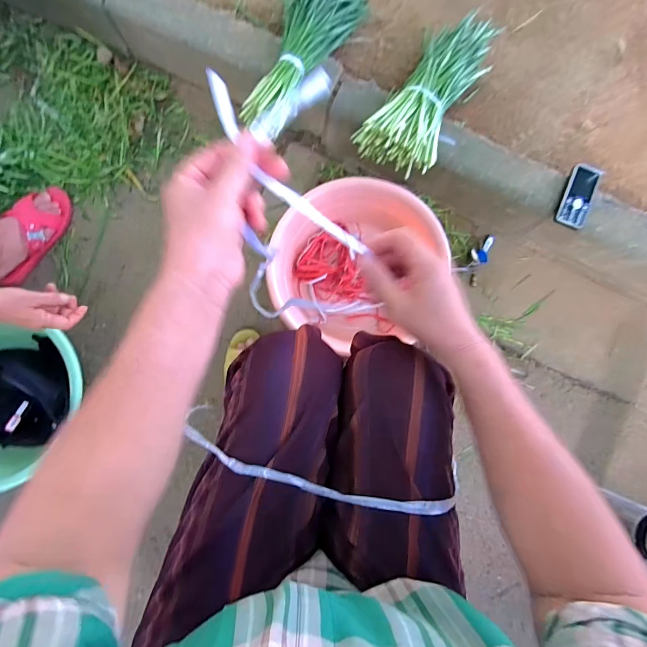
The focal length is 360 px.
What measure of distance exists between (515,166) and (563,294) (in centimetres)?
33.8

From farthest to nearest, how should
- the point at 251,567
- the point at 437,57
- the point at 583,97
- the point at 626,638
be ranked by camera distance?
the point at 583,97 > the point at 437,57 > the point at 251,567 > the point at 626,638

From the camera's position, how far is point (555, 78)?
2.728 ft

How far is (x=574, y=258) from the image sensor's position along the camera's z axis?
0.846 metres

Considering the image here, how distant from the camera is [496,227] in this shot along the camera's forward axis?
2.921 feet

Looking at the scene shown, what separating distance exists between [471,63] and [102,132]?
825 millimetres

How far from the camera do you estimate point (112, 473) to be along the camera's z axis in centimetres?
23.5

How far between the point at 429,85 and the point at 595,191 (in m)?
0.409

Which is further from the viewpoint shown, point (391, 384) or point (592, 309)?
point (592, 309)

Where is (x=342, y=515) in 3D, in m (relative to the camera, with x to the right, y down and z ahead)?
(0.018, 0.194, 0.359)

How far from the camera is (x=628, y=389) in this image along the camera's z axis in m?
0.832

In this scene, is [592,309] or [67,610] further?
[592,309]

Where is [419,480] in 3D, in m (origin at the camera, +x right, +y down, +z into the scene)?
(0.089, 0.147, 0.334)

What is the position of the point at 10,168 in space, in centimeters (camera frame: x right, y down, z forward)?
(-70.6, -34.9, 80.4)

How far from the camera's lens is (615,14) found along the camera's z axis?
2.933ft

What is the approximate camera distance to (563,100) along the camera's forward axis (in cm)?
82.3

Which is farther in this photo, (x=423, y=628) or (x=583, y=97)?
(x=583, y=97)

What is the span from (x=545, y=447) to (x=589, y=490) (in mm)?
42

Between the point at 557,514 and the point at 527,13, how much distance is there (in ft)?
3.541

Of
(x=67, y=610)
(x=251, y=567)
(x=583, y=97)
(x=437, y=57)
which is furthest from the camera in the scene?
(x=583, y=97)

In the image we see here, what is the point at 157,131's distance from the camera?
0.858m

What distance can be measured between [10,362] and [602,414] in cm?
127.1

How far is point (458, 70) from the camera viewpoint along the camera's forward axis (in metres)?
0.701
